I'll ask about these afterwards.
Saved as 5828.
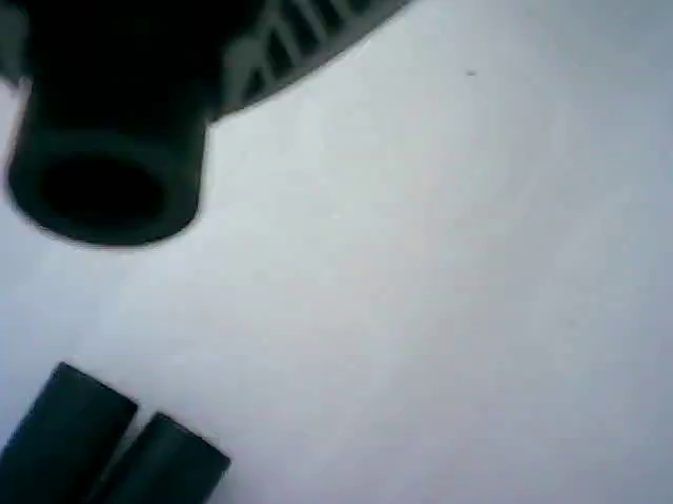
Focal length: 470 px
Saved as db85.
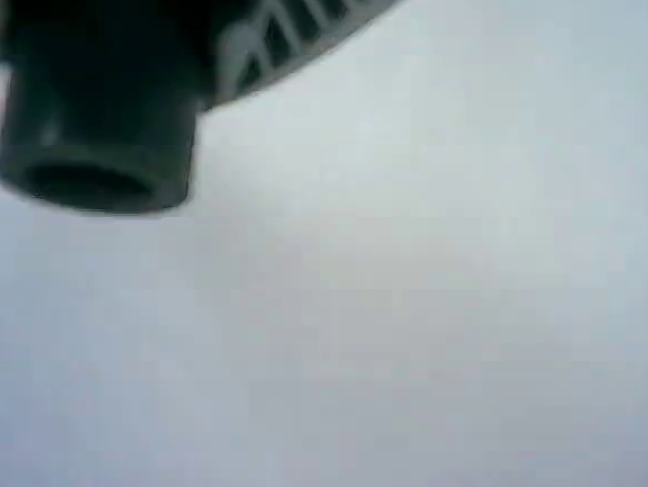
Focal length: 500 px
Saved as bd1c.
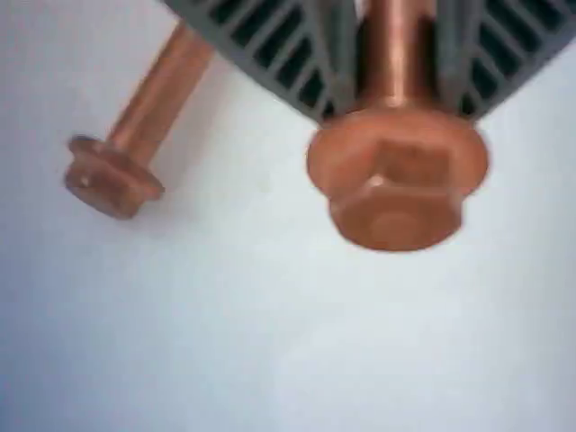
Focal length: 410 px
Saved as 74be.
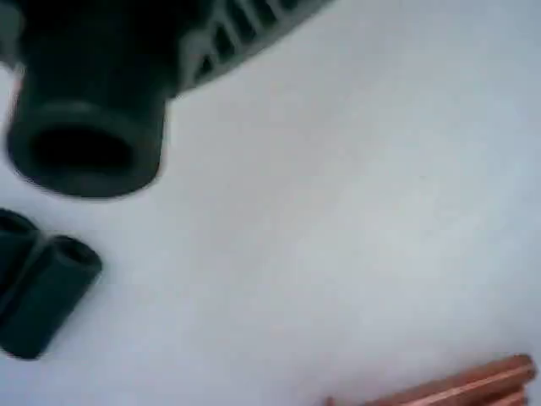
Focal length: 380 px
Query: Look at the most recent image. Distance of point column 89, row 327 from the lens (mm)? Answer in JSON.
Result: {"answer_mm": 224}
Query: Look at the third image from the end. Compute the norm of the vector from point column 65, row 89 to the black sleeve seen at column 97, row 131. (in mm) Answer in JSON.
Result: {"answer_mm": 6}
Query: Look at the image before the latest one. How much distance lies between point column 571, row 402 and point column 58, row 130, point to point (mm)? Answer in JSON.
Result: {"answer_mm": 301}
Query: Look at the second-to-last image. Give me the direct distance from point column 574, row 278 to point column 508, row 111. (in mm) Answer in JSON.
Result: {"answer_mm": 87}
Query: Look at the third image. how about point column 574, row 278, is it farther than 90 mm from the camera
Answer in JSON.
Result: {"answer": true}
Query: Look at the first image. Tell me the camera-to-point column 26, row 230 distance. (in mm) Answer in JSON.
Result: {"answer_mm": 227}
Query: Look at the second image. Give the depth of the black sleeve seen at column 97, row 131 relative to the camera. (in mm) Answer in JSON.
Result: {"answer_mm": 59}
